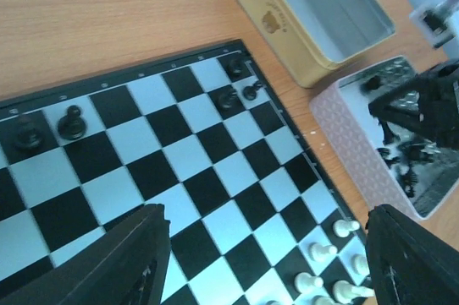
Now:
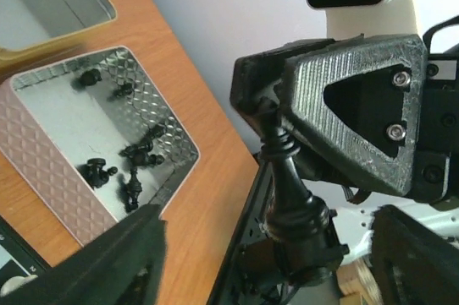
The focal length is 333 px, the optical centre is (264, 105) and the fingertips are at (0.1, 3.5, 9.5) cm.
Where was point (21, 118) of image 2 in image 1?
[342, 111]
